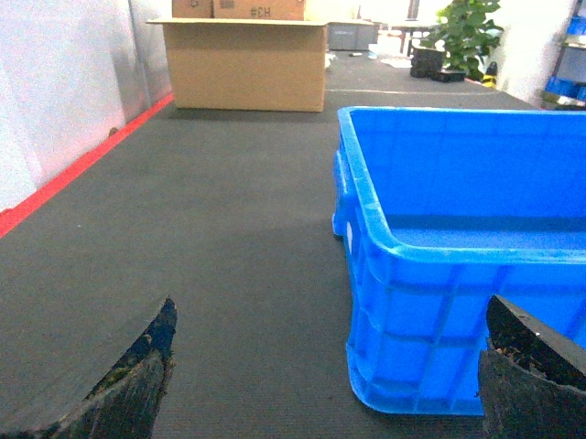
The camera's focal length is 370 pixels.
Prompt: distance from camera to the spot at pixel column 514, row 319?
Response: roughly 8.8 centimeters

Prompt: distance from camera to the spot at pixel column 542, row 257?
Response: roughly 20.8 centimeters

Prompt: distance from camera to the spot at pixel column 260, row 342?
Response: roughly 36.6 centimeters

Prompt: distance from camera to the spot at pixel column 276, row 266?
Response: roughly 47.0 centimeters

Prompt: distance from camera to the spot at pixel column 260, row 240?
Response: roughly 52.2 centimeters

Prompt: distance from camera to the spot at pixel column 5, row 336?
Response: roughly 37.0 centimeters

